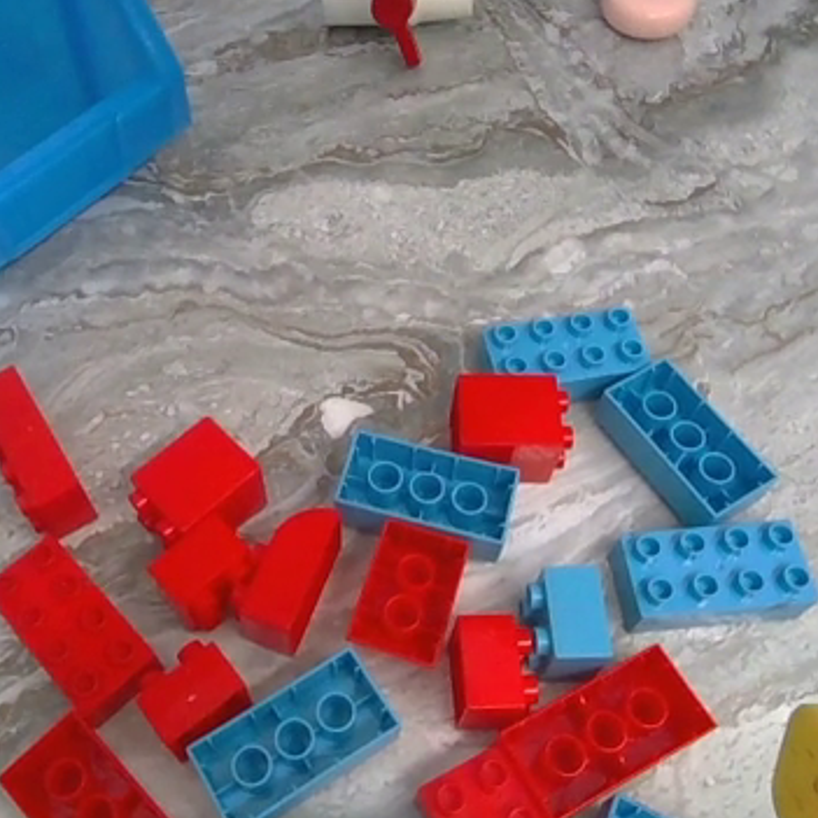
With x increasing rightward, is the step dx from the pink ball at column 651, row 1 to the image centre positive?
no
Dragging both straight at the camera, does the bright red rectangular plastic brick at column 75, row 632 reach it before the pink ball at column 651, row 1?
yes
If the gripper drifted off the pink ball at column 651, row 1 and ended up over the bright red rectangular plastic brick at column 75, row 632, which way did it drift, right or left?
left
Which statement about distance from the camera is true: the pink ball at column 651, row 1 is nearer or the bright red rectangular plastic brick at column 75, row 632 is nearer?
the bright red rectangular plastic brick is nearer
